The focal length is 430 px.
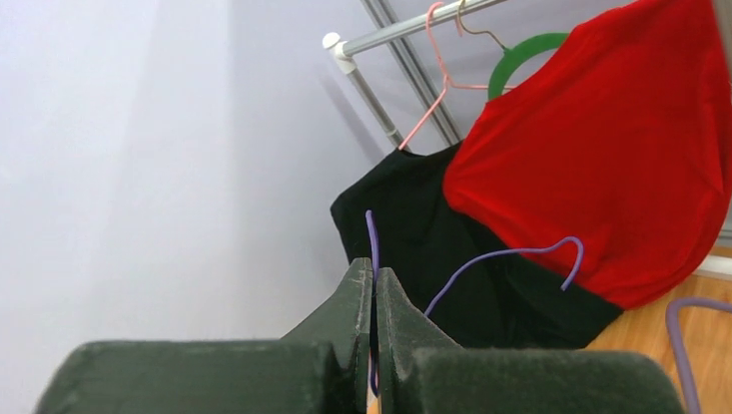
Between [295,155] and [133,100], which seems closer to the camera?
[133,100]

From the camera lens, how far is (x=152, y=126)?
1.901ft

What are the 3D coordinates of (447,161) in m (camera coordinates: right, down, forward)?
(0.117, -0.065, 0.614)

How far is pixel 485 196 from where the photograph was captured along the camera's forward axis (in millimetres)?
642

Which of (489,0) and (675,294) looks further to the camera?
(675,294)

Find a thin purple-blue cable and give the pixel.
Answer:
(505, 251)

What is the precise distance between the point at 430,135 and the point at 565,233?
14.27 inches

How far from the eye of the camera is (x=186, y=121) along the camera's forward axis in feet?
1.991

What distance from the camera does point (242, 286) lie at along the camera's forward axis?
66.2 cm

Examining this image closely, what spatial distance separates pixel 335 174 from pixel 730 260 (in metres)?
0.637

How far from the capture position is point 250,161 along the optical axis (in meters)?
0.668

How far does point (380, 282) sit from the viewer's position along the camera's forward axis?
0.122m

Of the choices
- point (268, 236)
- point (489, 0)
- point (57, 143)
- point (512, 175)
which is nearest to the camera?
point (489, 0)

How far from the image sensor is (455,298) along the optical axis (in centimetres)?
69.8

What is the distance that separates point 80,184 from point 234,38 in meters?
0.295

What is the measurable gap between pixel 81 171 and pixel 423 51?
1.996ft

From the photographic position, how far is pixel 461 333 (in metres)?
0.715

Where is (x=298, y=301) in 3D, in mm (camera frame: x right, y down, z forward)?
(-114, 160, 727)
